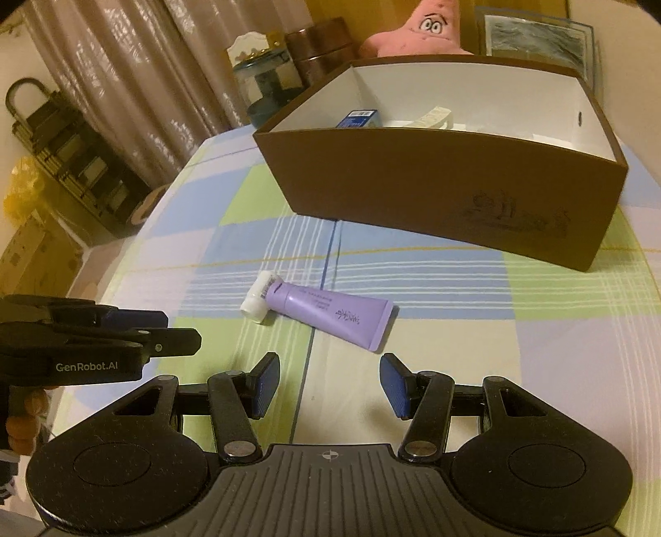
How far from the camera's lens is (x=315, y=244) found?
338 mm

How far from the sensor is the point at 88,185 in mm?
1547

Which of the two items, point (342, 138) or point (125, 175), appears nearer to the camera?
point (342, 138)

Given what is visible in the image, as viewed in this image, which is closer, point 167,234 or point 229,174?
point 167,234

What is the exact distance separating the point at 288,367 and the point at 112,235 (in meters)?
2.091

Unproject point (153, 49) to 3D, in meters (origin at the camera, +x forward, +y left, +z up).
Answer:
(1.049, 0.912, 1.226)

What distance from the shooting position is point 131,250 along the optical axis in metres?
0.467

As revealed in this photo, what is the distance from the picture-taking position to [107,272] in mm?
1017

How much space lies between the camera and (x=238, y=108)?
1.376 m

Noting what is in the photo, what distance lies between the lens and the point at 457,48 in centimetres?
34.8

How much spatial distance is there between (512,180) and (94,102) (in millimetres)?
2294

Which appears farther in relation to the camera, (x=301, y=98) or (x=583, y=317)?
(x=301, y=98)

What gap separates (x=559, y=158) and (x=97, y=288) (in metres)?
1.366

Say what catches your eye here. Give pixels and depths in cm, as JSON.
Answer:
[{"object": "checked cloth", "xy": [537, 331], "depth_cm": 20.4}]

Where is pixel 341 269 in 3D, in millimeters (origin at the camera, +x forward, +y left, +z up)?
(305, -11, 17)

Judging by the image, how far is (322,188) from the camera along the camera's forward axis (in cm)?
31.2

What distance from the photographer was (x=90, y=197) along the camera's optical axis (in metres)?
1.554

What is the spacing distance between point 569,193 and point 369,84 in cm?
36.5
